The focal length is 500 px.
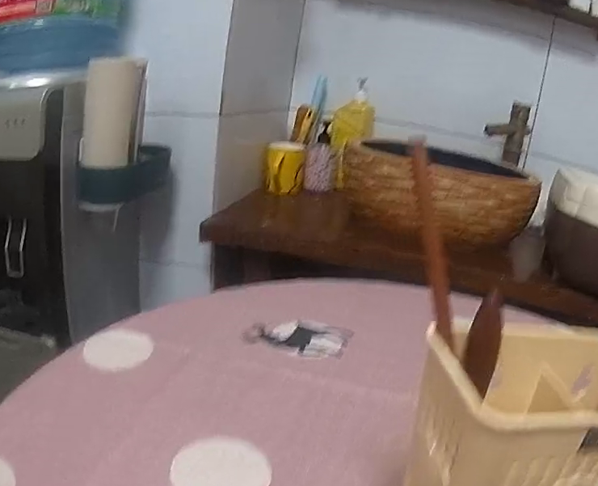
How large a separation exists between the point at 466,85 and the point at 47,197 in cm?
92.3

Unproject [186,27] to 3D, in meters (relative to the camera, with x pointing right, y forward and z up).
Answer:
(-0.212, 0.840, 0.406)

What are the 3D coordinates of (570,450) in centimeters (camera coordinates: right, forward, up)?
(10.3, 15.5, -7.5)

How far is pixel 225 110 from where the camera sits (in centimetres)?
89.0

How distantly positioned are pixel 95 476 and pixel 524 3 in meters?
1.175

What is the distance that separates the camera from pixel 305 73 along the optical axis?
1.204m

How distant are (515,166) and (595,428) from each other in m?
1.011

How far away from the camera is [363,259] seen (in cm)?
80.3

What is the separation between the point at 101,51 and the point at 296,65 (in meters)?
0.541

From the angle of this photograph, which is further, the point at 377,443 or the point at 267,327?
the point at 267,327

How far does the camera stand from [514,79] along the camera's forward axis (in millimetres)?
1073

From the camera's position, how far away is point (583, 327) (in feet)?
2.458

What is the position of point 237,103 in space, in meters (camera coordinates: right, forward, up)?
(-0.122, 0.929, 0.273)

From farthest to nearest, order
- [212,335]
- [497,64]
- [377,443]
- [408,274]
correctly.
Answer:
[497,64] > [408,274] > [212,335] > [377,443]

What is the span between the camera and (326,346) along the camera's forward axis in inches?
19.09

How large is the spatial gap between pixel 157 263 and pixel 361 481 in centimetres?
77.0

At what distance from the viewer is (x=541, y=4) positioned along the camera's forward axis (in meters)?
0.936

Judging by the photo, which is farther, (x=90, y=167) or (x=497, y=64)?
(x=497, y=64)

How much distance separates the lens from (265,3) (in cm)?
93.9

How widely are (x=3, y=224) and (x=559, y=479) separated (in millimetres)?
865

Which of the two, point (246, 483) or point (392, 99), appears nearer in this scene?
point (246, 483)

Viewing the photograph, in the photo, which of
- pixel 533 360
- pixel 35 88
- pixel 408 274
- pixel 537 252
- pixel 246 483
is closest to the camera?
pixel 533 360

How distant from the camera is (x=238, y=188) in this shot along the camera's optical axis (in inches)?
40.39
